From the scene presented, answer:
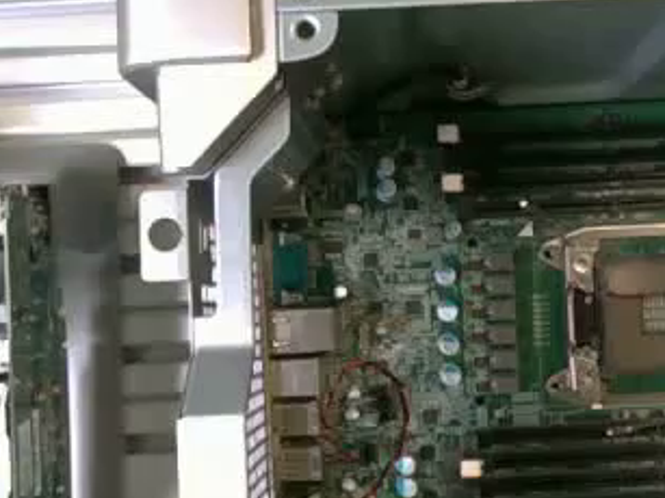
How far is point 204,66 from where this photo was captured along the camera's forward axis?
22.2 centimetres

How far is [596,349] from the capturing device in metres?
0.349

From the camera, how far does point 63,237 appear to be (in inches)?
15.29

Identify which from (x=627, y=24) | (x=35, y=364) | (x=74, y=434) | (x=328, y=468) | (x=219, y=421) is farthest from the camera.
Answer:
(x=74, y=434)

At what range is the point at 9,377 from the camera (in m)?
0.308

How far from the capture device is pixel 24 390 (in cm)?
31.8

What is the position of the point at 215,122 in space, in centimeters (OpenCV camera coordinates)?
(-2.9, -3.2, 22.1)

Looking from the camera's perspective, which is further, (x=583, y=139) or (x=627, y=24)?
(x=583, y=139)

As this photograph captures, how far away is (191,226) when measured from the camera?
23.2 cm

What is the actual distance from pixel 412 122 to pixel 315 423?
0.133 metres

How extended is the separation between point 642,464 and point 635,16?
19.1 cm

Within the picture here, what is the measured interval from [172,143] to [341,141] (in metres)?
0.154

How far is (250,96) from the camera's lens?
22.0 centimetres

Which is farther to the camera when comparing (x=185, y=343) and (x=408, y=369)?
(x=185, y=343)

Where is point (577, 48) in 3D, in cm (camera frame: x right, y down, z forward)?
(8.4, -6.8, 28.7)

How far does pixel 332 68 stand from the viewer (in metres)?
0.294

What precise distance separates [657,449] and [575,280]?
79mm

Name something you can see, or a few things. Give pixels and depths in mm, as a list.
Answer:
- open processor socket (659, 312): 349 mm
- ram (22, 399): 316 mm
